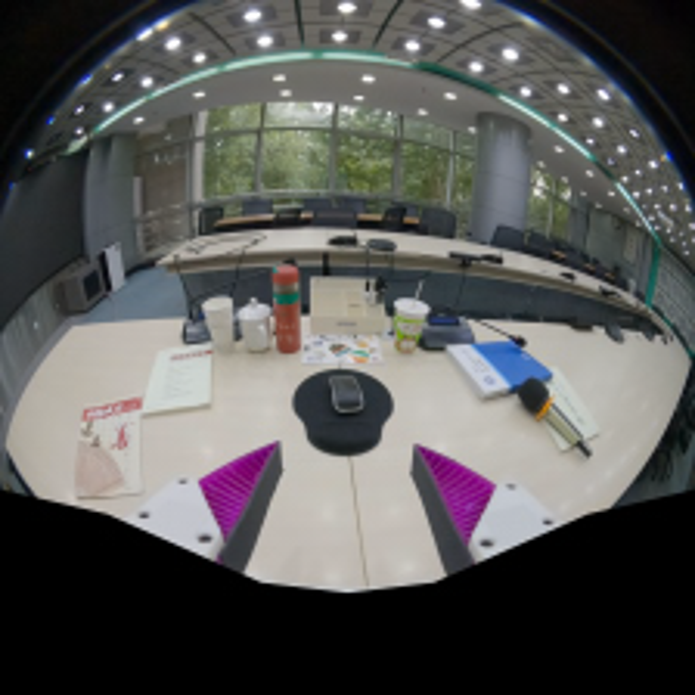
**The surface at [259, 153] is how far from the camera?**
Around 4.01 m

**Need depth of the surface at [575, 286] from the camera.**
Around 1.96 m

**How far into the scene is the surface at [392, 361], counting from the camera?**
Around 0.71 m

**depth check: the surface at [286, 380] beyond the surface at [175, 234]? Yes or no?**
No

